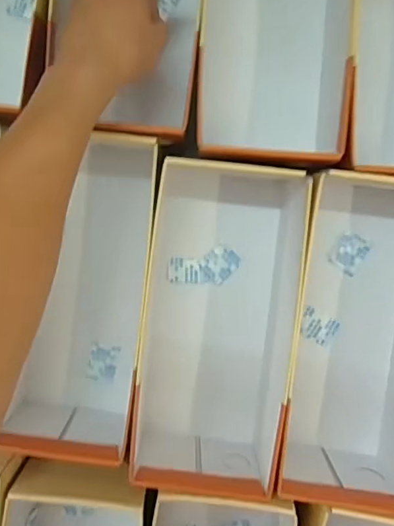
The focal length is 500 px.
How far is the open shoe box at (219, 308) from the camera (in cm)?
45.7
